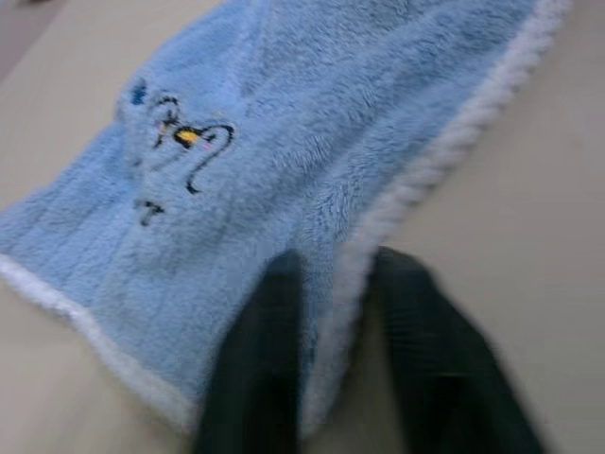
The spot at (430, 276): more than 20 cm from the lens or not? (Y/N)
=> N.
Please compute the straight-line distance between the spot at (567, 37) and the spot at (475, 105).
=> 3.0 cm.
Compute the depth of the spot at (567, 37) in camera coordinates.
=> 9.5 cm.
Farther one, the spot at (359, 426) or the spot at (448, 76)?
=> The spot at (448, 76).
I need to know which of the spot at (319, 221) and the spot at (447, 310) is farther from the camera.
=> The spot at (319, 221).
